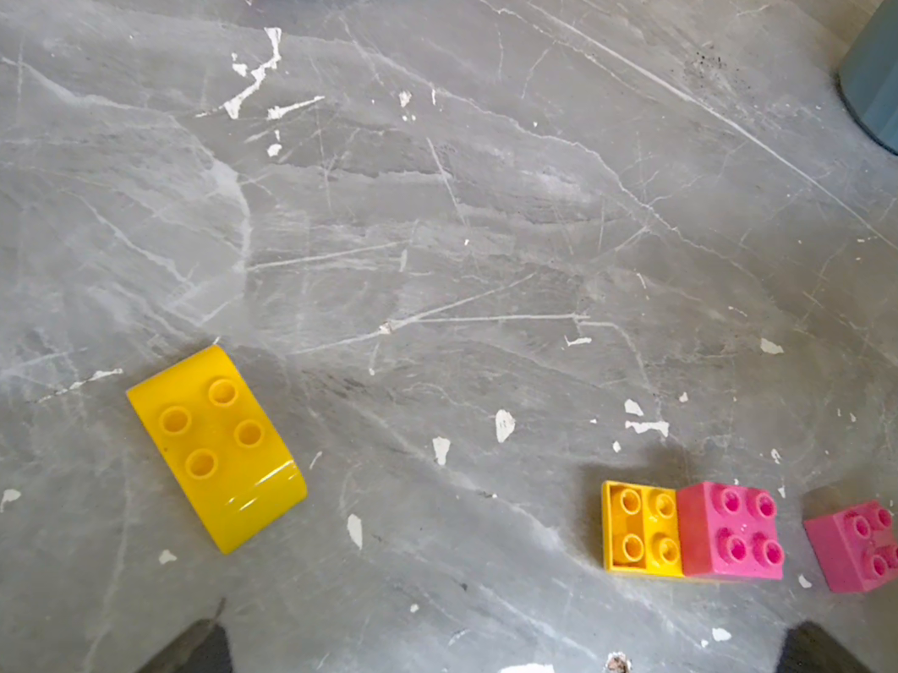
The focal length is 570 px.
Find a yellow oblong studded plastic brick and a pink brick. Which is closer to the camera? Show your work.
Yellow oblong studded plastic brick: at (229, 459), depth ≈ 18.4 cm
Pink brick: at (725, 515), depth ≈ 21.6 cm
Depths: 18.4 < 21.6
Closer: yellow oblong studded plastic brick
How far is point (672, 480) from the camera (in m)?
0.260
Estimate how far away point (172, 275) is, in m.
0.222
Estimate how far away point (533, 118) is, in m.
0.325
